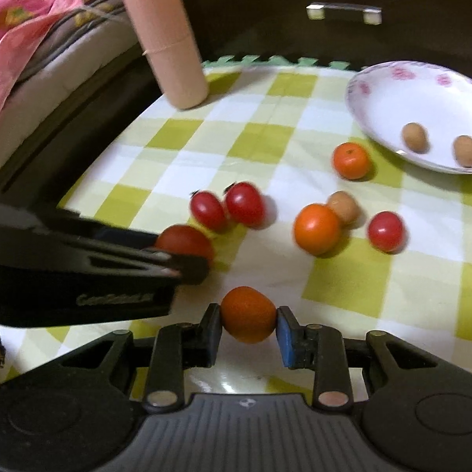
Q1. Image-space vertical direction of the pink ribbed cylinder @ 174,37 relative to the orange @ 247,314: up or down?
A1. Up

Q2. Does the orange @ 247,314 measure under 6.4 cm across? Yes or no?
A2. Yes

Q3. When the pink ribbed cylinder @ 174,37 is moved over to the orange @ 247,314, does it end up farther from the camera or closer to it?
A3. Closer

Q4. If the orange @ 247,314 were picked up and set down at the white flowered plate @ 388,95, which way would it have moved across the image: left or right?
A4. Right

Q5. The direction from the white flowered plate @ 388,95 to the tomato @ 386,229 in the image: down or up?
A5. Down

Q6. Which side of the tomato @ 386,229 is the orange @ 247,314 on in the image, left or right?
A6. Left

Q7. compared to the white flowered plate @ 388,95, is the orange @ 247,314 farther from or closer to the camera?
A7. Closer

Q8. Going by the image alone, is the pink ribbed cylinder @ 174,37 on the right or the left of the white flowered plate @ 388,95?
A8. Left

